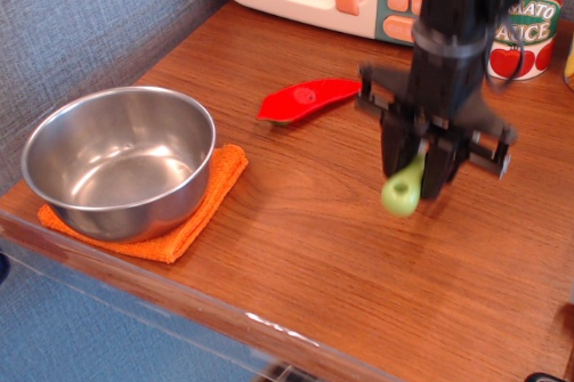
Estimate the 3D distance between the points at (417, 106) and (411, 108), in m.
0.027
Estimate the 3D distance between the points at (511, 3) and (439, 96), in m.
0.060
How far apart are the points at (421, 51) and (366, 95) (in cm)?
6.3
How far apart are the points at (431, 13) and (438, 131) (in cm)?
7.7
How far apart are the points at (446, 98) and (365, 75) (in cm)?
5.6
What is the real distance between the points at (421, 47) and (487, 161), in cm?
8.0
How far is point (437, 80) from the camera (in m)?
0.372
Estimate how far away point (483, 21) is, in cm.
34.8
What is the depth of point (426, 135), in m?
0.408
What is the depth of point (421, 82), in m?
0.379
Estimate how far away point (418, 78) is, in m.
0.378
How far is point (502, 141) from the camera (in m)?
0.382
